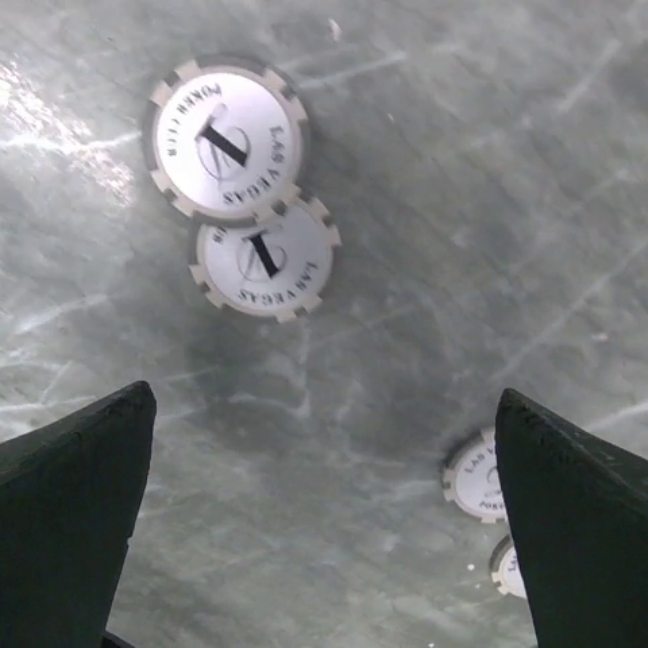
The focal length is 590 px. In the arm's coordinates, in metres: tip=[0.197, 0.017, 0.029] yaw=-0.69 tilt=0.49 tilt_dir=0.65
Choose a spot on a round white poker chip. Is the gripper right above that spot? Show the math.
Round white poker chip: at (228, 124)
Where the gripper would land: (317, 355)
Gap right in the image ~ -0.020 m
Gap up in the image ~ 0.064 m
Image right, in the arm's axes = (cos(yaw), sin(yaw)) = (cos(-0.69), sin(-0.69)) = (0.771, -0.637)
Image up, in the arm's axes = (-sin(yaw), cos(yaw)) = (0.637, 0.771)
Move = gap right * image right + gap up * image up = -0.020 * (0.771, -0.637) + 0.064 * (0.637, 0.771) = (0.025, 0.062) m
Target = tip + move = (0.197, 0.017) + (0.025, 0.062) = (0.222, 0.079) m
Distance to move = sqrt(0.025**2 + 0.062**2) = 0.067 m
Lined up (within 0.02 m)? 0.067 >= 0.02, so no
